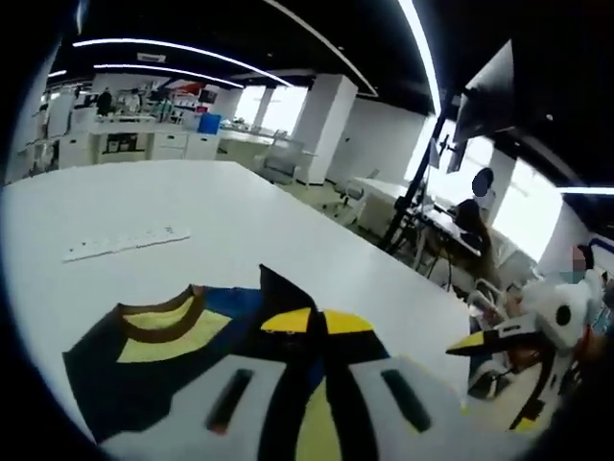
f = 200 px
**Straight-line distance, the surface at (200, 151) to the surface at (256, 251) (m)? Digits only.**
2.09

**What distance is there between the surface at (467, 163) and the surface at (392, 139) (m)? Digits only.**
1.82

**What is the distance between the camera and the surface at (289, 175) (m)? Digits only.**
2.55

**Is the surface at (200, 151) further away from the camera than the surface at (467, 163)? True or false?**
False

